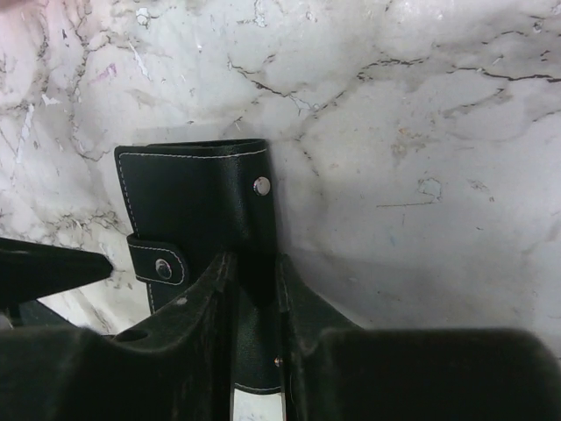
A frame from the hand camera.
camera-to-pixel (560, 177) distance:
9.4 centimeters
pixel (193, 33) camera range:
14.2 centimeters
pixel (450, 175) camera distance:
10.8 centimeters
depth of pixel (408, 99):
10.8 centimeters
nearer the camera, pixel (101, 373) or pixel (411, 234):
pixel (101, 373)
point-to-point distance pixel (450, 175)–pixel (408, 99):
2.5 centimeters
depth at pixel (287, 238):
14.8 centimeters
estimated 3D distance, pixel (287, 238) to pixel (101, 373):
11.4 centimeters
